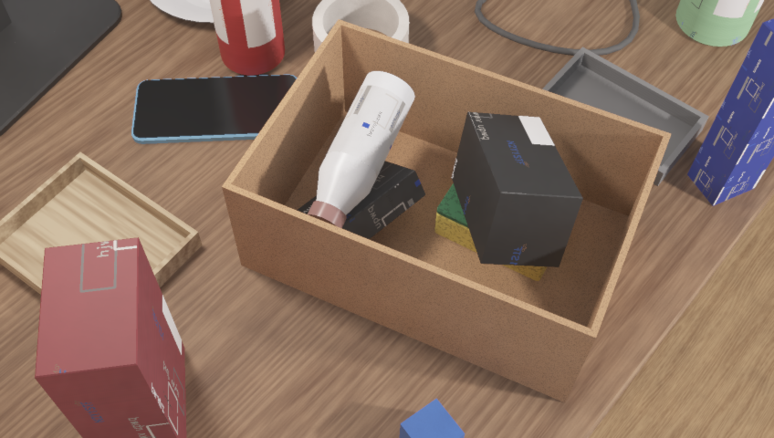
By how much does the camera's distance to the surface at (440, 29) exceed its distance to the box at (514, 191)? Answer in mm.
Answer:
300
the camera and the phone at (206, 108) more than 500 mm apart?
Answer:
Yep.
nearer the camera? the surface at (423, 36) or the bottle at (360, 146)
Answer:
bottle at (360, 146)
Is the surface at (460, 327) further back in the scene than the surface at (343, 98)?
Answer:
Nope.
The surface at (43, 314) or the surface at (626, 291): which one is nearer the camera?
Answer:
surface at (43, 314)
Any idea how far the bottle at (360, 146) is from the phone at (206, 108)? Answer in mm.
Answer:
221
